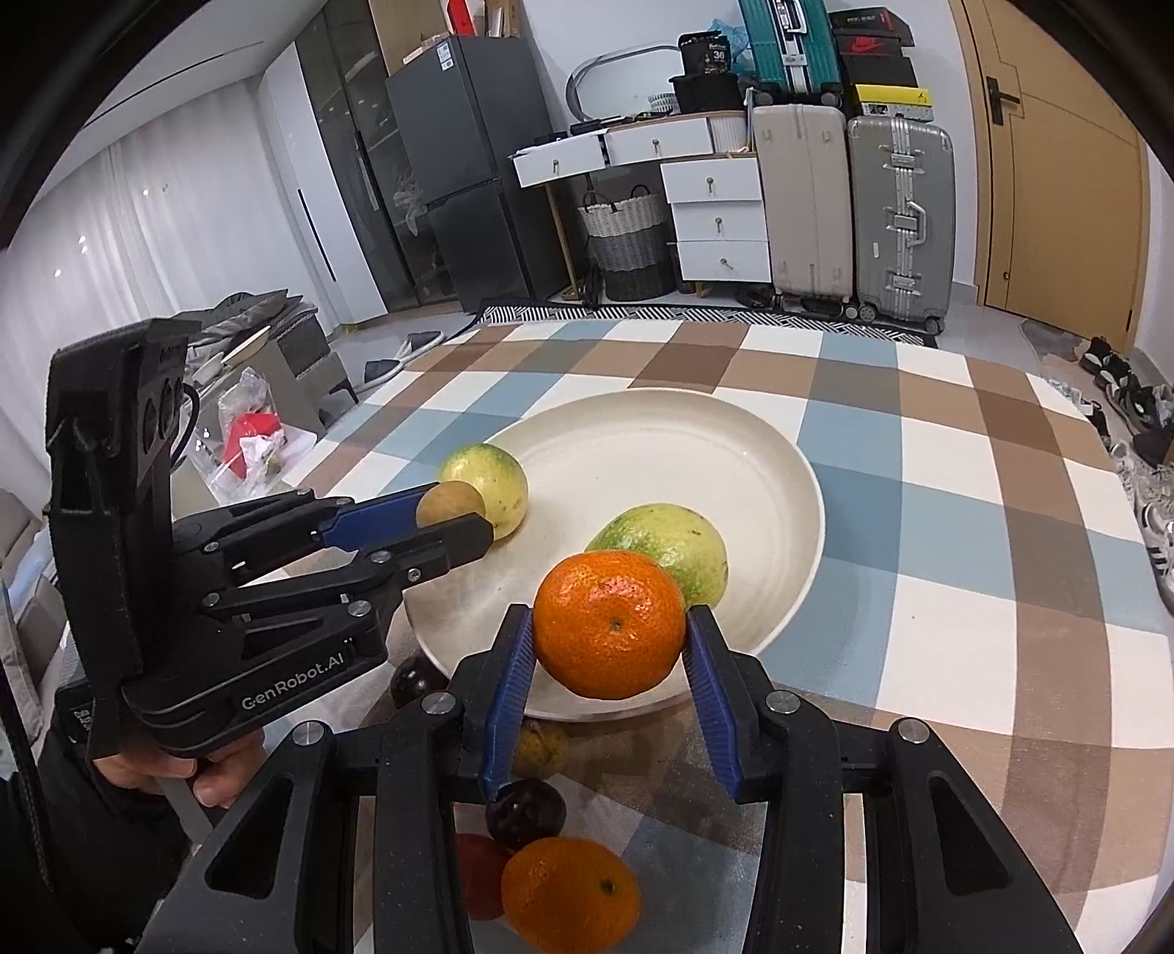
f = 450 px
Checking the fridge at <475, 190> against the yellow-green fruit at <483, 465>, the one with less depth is the yellow-green fruit.
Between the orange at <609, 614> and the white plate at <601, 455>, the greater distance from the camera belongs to the white plate.
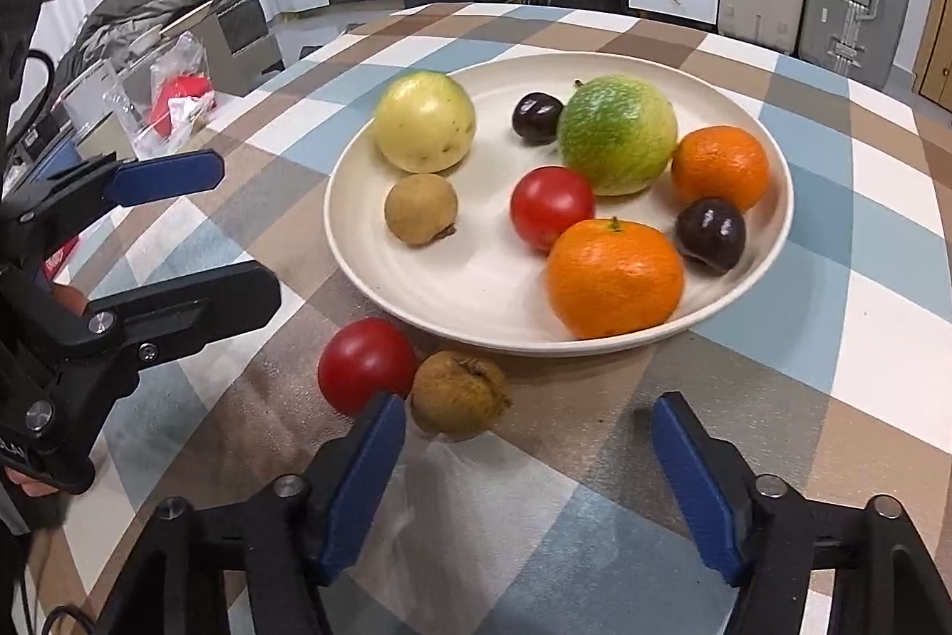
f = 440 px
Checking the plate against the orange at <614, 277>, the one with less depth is the orange.
